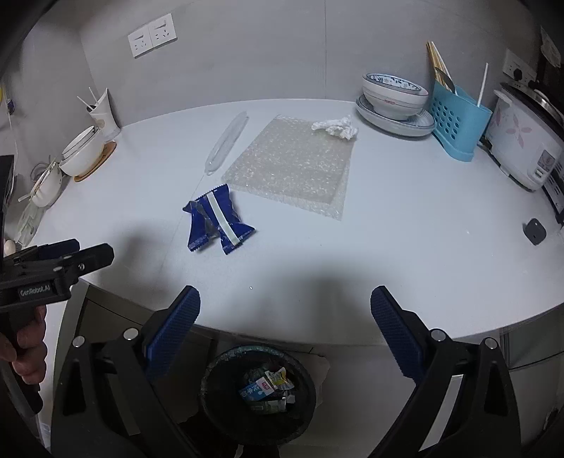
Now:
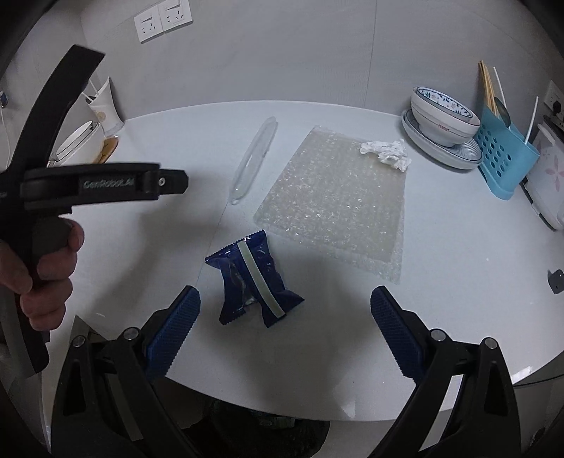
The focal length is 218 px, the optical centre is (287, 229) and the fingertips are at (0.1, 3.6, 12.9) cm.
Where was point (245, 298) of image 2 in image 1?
[210, 232]
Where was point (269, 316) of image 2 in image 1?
[227, 244]
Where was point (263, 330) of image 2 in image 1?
[223, 258]
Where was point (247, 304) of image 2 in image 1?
[212, 237]
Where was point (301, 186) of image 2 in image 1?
[261, 156]
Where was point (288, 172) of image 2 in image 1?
[252, 147]
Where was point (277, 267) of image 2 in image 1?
[236, 209]
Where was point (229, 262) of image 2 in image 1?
[199, 208]
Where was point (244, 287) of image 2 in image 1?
[212, 225]
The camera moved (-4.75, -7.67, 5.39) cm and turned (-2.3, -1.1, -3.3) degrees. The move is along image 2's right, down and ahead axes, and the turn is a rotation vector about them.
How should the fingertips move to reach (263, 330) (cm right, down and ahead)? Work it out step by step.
In image 1: (223, 258)
Lens distortion: too large to triangulate
Depth by eye ≈ 19.0 cm
Right of the camera ≈ -2.3 cm
Down from the camera ≈ 9.6 cm
From the fingertips = (right, down, depth) - fingertips = (-2.3, 9.6, 19.0) - (0.1, 3.6, 12.9) = (-2.4, 6.0, 6.1) cm
Would the fingertips close on that exact spot? no
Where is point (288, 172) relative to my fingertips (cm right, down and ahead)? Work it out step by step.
In image 1: (252, 147)
Lens distortion: too large to triangulate
Depth by eye ≈ 30.1 cm
Right of the camera ≈ 0.2 cm
Down from the camera ≈ -8.2 cm
From the fingertips = (right, down, depth) - fingertips = (0.2, -8.2, 30.1) - (0.1, 3.6, 12.9) = (0.1, -11.8, 17.2) cm
Would the fingertips close on that exact spot? no
